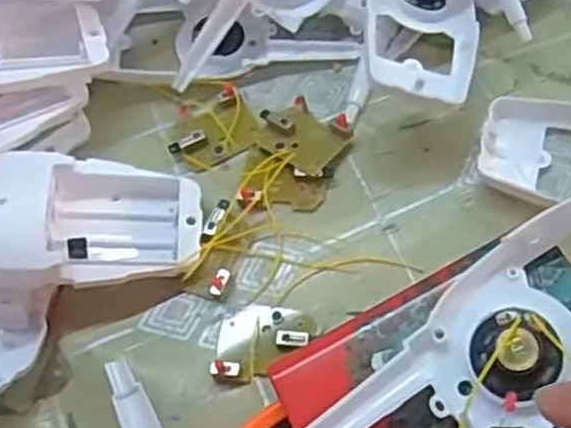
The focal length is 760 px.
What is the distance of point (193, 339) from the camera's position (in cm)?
35.9

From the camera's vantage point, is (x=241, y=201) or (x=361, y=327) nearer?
(x=361, y=327)

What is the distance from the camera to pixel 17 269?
0.34 meters

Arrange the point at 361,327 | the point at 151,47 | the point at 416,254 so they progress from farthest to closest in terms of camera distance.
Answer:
the point at 151,47 > the point at 416,254 > the point at 361,327

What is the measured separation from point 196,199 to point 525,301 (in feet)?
0.61

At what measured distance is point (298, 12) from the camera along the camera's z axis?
0.41 meters

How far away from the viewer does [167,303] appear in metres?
0.37

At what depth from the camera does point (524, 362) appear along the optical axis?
226 millimetres

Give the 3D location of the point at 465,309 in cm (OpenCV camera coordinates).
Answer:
(5.9, 3.1, 24.3)

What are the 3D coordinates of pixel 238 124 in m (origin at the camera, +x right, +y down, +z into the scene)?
(-0.024, -0.048, 0.402)

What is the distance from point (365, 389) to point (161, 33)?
0.27m

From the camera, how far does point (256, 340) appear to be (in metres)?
0.35

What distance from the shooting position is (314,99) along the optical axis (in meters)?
0.41

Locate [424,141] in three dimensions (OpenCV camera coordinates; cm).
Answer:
(7.3, -3.8, 38.7)

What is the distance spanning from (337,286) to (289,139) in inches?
3.20

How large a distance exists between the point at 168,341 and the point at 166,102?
0.13m

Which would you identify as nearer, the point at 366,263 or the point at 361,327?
the point at 361,327

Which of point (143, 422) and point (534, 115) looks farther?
point (534, 115)

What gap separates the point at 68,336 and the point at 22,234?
0.177ft

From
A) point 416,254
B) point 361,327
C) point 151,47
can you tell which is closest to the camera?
point 361,327

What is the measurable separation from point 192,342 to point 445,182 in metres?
0.14

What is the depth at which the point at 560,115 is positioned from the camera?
372 millimetres

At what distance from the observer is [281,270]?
1.208ft
